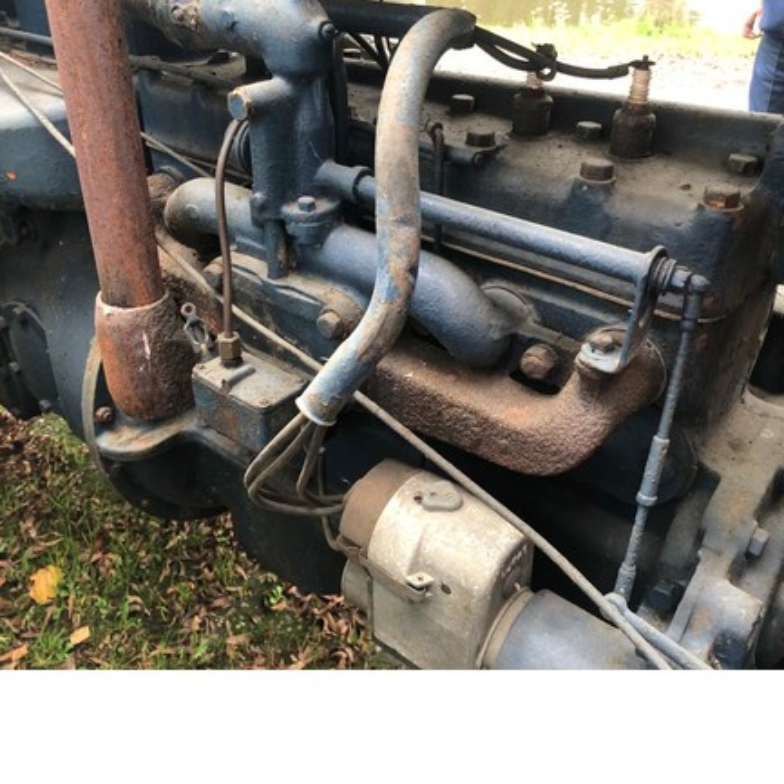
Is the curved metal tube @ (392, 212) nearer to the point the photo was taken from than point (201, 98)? Yes.
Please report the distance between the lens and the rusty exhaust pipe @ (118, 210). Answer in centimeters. Roughly 107.7 cm.
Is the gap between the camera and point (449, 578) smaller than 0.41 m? No.
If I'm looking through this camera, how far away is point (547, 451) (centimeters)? I'd estimate 101.7 cm.
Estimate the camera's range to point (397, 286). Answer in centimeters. Looks like 98.0 cm.
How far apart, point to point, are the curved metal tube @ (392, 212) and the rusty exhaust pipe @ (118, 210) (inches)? About 10.1 in.
